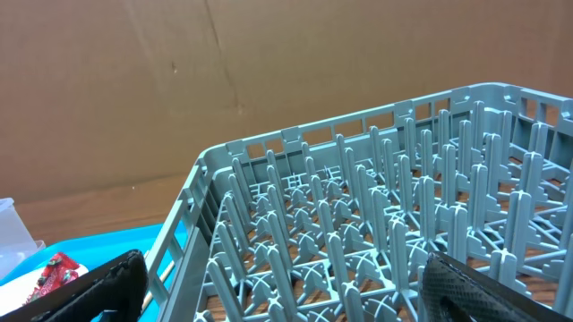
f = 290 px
i need the depth for the point at x=147, y=248
Measure in metres. No need to be exact.
Answer: 0.43 m
Of the two, the point at x=537, y=181 and the point at x=410, y=206, which one is farther back?
Answer: the point at x=410, y=206
How far is the point at x=537, y=181 located from the point at x=362, y=251, in metres? No need to be exact.
Answer: 0.18 m
The point at x=298, y=302 is how far from the camera, in metres? No need to be exact.
Answer: 0.28 m
If you measured straight from the point at x=298, y=302 to the point at x=321, y=242 with a ruler, what would you get, in metres? No need to be exact.
Answer: 0.09 m
